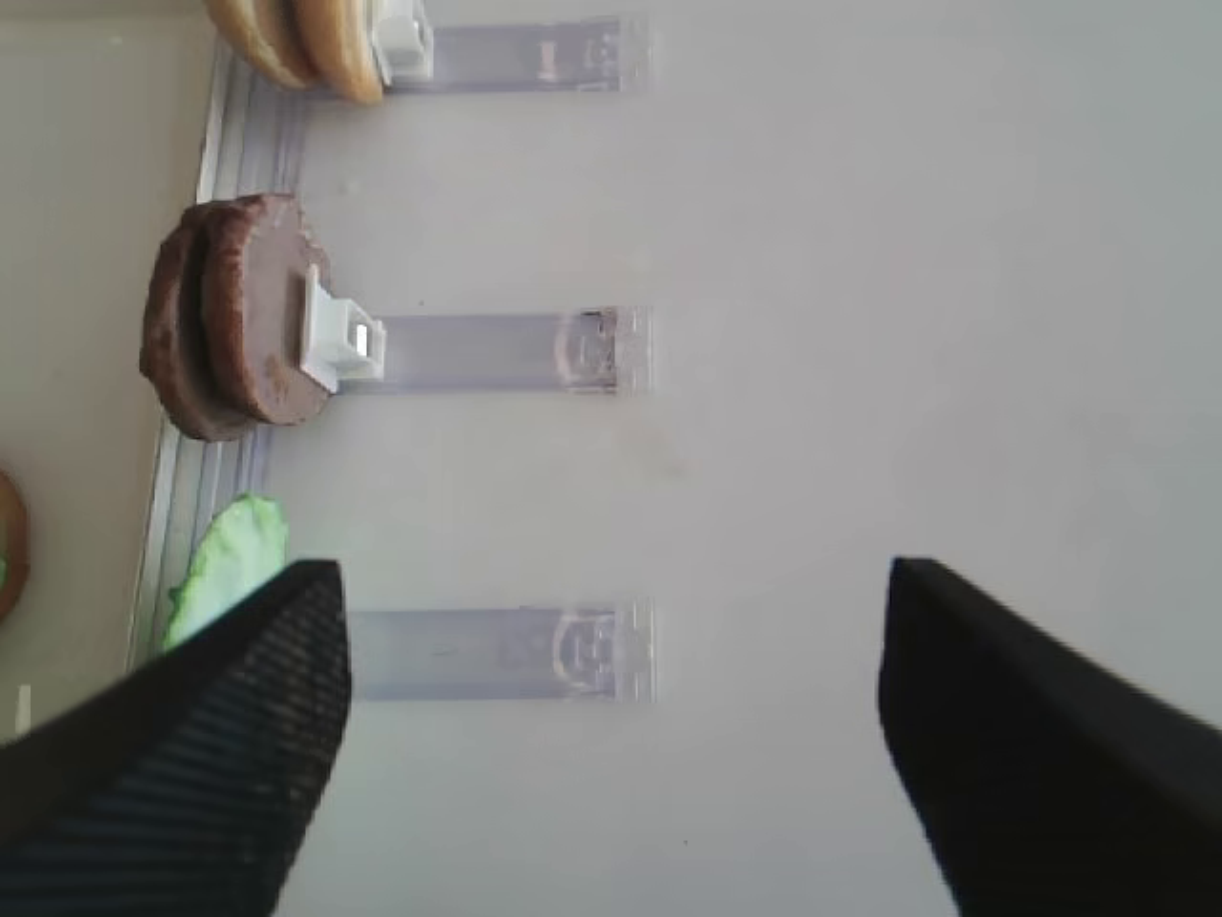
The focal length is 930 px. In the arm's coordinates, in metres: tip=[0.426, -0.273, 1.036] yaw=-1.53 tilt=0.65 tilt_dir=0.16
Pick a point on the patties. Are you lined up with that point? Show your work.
Patties: pixel (230, 316)
Where the gripper would land if lowered straight down: (669, 660)
Offset right in the image ≈ -0.144 m
Offset up in the image ≈ 0.111 m
Image right, in the arm's axes = (cos(yaw), sin(yaw)) = (cos(-1.53), sin(-1.53)) = (0.041, -0.999)
Image up, in the arm's axes = (-sin(yaw), cos(yaw)) = (0.999, 0.041)
Move = offset right * image right + offset up * image up = -0.144 * (0.041, -0.999) + 0.111 * (0.999, 0.041) = (0.105, 0.148) m
Goal = tip + move = (0.426, -0.273) + (0.105, 0.148) = (0.531, -0.125) m
Distance to move = sqrt(0.105^2 + 0.148^2) = 0.181 m
Lined up (within 0.02 m)? 0.181 >= 0.02, so no
